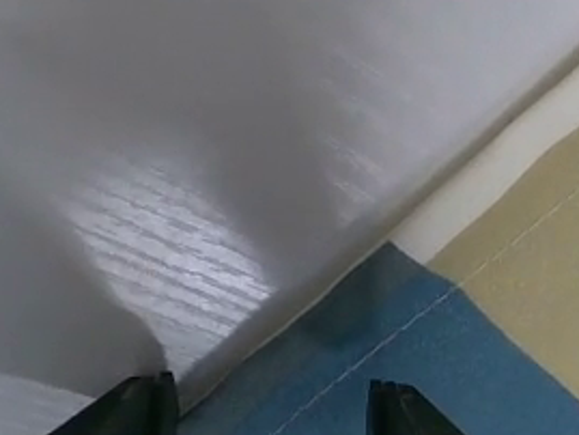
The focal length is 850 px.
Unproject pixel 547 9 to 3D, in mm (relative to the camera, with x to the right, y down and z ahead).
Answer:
(38, -31, 128)

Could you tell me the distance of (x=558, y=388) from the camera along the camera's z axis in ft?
0.604

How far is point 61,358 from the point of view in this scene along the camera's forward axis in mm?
136

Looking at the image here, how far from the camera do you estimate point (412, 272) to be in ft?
0.491

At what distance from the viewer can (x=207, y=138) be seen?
0.402 ft

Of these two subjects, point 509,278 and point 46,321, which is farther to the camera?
point 509,278

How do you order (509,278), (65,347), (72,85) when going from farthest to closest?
(509,278) → (65,347) → (72,85)

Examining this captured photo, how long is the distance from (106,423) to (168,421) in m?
0.030

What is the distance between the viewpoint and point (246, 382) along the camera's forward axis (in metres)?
0.152

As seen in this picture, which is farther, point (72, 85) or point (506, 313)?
point (506, 313)

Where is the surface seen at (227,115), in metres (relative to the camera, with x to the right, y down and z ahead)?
(-0.009, -0.014, 0.121)

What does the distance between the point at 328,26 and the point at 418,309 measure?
0.060 meters

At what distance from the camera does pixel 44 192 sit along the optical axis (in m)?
0.119

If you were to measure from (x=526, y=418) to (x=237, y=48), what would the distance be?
0.377 feet

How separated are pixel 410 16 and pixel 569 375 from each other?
0.098 meters

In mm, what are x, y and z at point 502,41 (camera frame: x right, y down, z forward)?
(32, -26, 129)

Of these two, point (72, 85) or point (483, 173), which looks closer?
point (72, 85)

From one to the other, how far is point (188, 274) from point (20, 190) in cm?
3.0

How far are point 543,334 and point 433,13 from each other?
0.078 meters

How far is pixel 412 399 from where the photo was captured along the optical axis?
130 mm

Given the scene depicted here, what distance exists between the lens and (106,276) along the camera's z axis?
0.427ft

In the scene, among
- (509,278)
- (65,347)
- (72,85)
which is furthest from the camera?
(509,278)

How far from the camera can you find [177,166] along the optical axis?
12.3 cm
